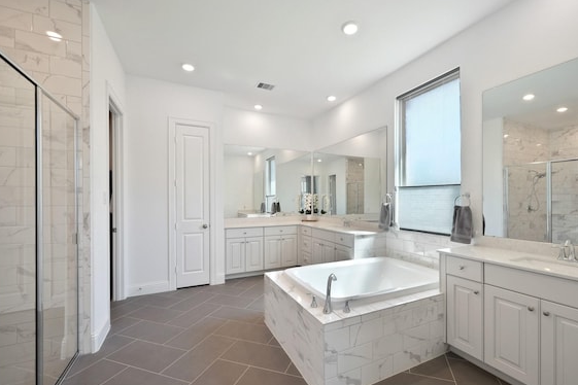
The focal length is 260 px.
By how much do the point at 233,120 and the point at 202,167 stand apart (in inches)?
45.7

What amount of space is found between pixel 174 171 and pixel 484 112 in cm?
365

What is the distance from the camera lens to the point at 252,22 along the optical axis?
2414mm

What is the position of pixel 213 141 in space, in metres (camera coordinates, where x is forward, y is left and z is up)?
(3.91, 1.08, 0.74)

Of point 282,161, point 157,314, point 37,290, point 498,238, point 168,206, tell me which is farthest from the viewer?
point 282,161

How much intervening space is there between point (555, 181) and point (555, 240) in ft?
1.40

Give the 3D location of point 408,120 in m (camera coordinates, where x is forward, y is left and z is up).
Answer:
(3.13, -1.47, 0.87)

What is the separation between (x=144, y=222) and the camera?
353 centimetres

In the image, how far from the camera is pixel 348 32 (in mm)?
2467

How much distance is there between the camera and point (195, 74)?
11.3 feet

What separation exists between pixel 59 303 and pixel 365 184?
11.2 ft

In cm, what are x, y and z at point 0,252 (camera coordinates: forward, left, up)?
(160, 166, -35)

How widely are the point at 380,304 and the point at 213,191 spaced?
2.81 meters

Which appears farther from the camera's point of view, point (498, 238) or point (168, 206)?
point (168, 206)

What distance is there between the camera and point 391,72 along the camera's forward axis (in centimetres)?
322

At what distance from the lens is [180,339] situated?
2.39 m

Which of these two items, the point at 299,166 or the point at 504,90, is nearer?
the point at 504,90

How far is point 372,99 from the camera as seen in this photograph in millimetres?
3608

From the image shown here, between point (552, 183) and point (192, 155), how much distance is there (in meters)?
3.90

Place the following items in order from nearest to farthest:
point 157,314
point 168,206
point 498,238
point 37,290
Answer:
point 37,290
point 498,238
point 157,314
point 168,206

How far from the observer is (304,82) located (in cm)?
360

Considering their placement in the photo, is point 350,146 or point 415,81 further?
point 350,146

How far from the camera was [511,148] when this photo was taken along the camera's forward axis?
2062mm
